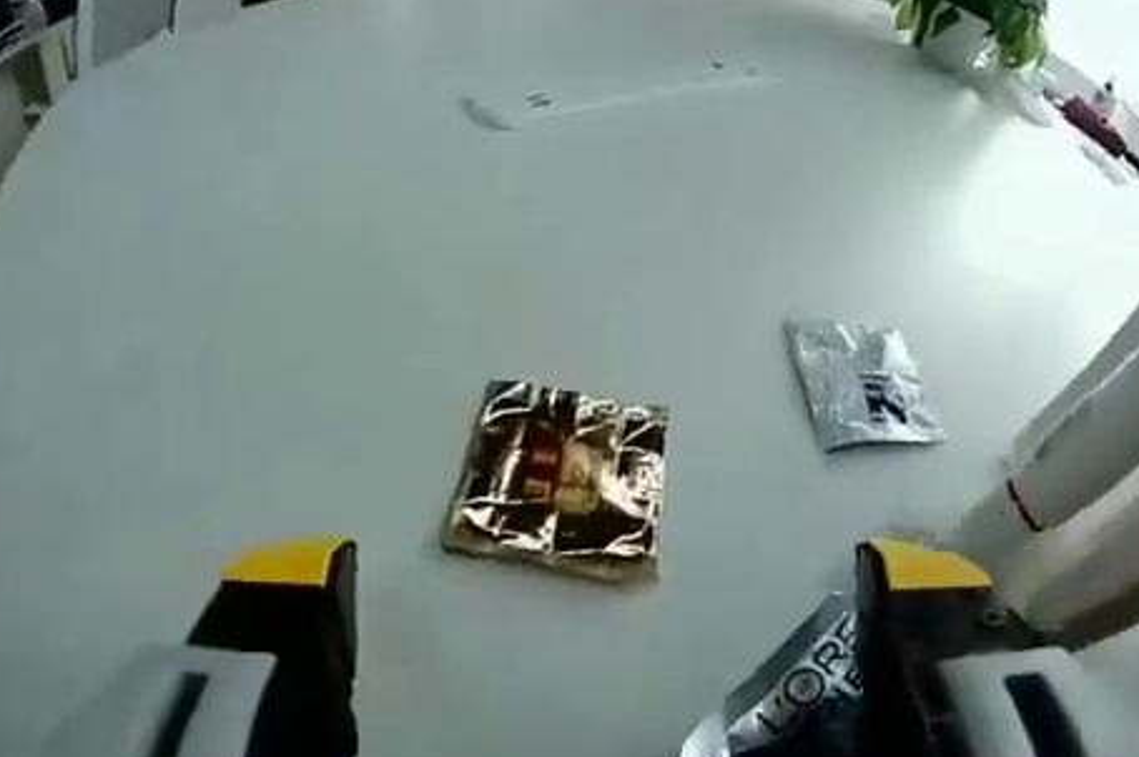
Q1. Which side edge, left or right, would the silver sachet at (861, 387) leave the frame through if it took the shortest horizontal path out?
A1. right

Q2. Reading the image from left to right, which do you come to first, the gold foil sachet at (560, 480) or the silver sachet at (861, 387)?
A2. the gold foil sachet

